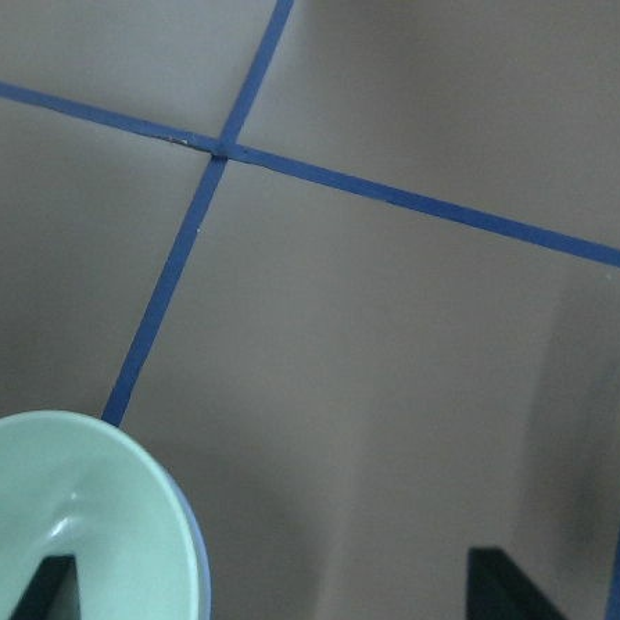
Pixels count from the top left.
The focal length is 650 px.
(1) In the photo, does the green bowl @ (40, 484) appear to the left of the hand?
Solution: Yes.
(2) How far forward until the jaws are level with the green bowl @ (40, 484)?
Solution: ~12.0 centimeters.
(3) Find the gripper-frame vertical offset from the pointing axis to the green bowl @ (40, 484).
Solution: Down: 2.2 centimeters.
